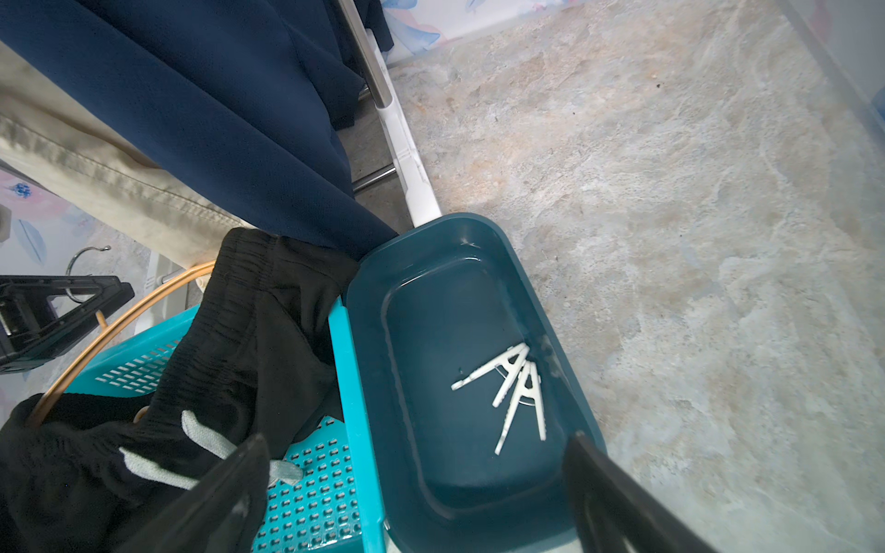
Measure the sideways offset of the teal basket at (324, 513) from the jaws.

97 millimeters left.

Checking: how far is the dark blue tray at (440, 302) from my camera right now?

Approx. 337 millimeters.

Does the TCP fall short of the white clothespin at (530, 371) after 400 millimeters along its heading?

No.

Tell me if the tool tip is pointed at the dark blue tray with no more than 50 millimeters of miss.

No.

gripper has to go right for the white clothespin at (530, 371)?

Yes.

Along the approach vector, what's the offset from the TCP to the teal basket?

Approx. 109 millimeters.

